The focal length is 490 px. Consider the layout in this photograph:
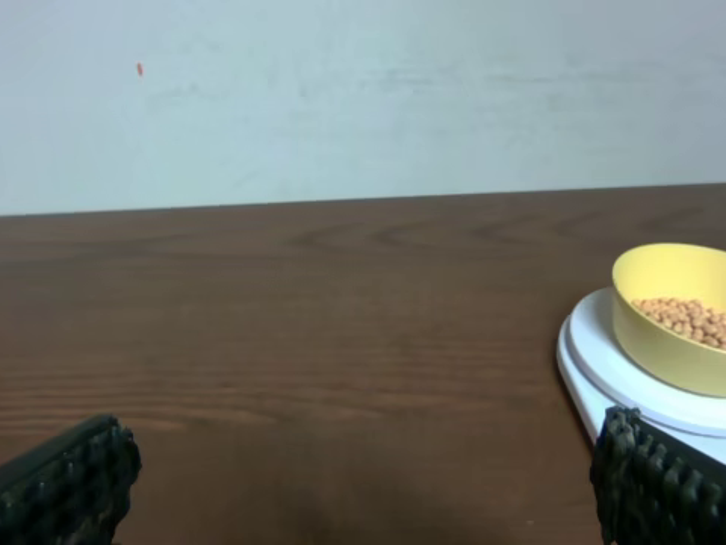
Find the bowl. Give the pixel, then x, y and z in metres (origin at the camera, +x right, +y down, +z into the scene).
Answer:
[720,317], at (0.251, 0.031, 0.339)

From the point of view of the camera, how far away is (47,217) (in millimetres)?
602

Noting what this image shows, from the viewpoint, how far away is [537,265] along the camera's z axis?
0.48m

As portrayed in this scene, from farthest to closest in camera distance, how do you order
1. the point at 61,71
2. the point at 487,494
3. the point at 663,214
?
the point at 663,214 → the point at 61,71 → the point at 487,494

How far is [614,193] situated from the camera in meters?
0.62

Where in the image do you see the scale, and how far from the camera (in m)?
(607, 368), 0.311 m

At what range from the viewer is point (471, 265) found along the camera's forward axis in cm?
48.5

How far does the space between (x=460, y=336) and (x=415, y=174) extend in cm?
27.4

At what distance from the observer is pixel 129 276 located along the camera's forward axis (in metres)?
0.48

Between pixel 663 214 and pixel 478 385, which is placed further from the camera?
pixel 663 214

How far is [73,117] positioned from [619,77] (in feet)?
2.05

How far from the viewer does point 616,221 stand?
21.83 inches

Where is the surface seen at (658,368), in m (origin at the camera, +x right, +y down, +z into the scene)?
(0.179, 0.058, 0.293)

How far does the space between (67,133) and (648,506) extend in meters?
0.64

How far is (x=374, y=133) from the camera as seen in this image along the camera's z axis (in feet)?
1.89

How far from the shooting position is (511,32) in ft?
1.73

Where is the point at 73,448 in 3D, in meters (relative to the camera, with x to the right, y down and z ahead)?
(-0.045, 0.028, 0.077)

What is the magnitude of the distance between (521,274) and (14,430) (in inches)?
16.67

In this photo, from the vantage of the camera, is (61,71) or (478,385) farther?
(61,71)
